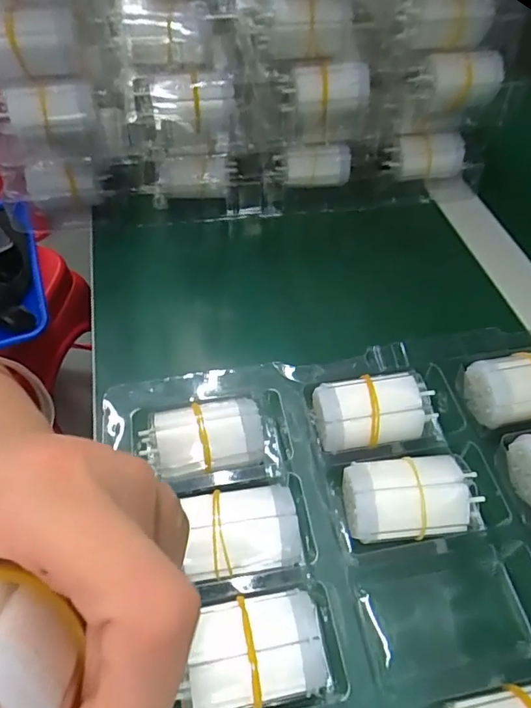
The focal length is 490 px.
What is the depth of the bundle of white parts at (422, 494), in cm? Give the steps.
Edge pixels: (344, 508), (484, 497)
Actual size ~ 7.2 cm
Apparent size = sqrt((484 - 344)**2 + (508 - 497)**2) = 140 px
Distance from the camera = focal length * actual size / apparent size = 490 * 7.2 / 140 = 25.2 cm
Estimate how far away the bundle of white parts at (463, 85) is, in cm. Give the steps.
Edge pixels: (409, 81), (504, 74)
Actual size ~ 7.4 cm
Apparent size = sqrt((504 - 409)**2 + (81 - 74)**2) = 95 px
Distance from the camera = focal length * actual size / apparent size = 490 * 7.4 / 95 = 38.2 cm
